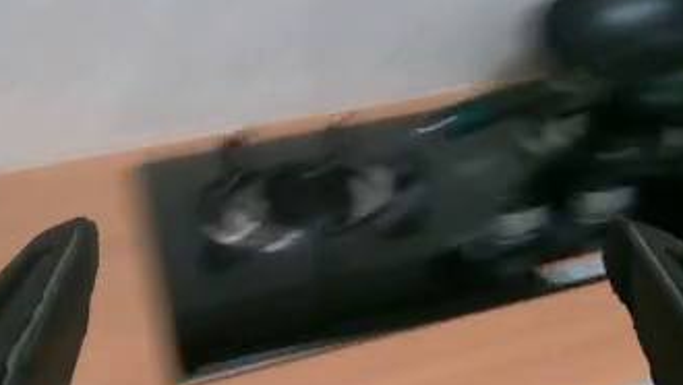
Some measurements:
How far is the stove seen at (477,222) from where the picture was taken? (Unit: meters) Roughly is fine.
The z-distance from the camera to the stove seen at (477,222) is 0.66 metres.
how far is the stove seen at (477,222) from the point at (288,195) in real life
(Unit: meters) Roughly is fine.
The direct distance between the point at (288,195) and the stove seen at (477,222) works out to 0.19 metres.
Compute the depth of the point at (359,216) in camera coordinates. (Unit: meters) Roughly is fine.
The point at (359,216) is at a depth of 0.67 metres.
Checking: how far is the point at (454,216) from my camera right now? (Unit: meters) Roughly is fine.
The point at (454,216) is at a depth of 0.67 metres.
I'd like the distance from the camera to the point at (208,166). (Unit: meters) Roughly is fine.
The camera's distance to the point at (208,166) comes out to 0.76 metres.
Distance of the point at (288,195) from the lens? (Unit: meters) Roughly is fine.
The point at (288,195) lies at roughly 0.69 metres from the camera.
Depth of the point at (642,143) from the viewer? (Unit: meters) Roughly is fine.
From the viewpoint of this photo, the point at (642,143) is 0.73 metres away.
